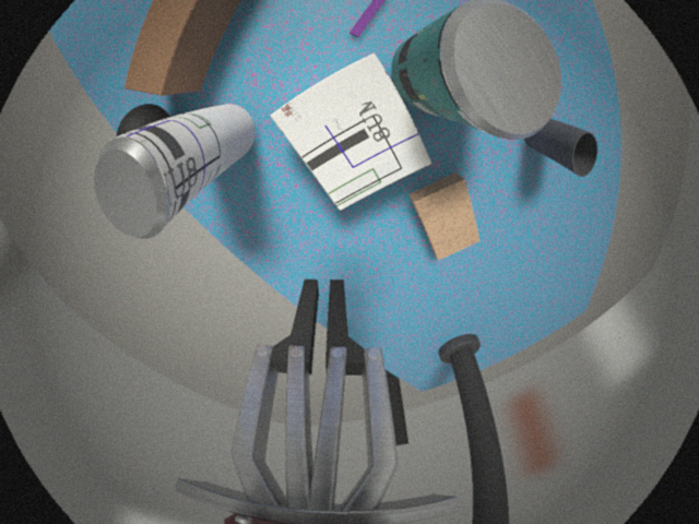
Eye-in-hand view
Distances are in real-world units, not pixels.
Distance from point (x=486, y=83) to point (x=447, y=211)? 15 centimeters
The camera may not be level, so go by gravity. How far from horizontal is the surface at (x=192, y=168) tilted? 90 degrees
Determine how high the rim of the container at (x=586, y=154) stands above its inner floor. 7 centimeters
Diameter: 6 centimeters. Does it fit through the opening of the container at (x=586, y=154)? nope
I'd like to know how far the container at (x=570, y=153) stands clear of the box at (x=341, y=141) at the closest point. 13 centimeters
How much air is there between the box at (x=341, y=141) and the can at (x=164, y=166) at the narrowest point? 3 centimeters
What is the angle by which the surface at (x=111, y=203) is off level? 0 degrees
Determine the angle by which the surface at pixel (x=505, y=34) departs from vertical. 90 degrees
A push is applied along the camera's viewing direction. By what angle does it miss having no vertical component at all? 50 degrees
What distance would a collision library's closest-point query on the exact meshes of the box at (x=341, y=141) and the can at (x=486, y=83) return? 1 centimeter
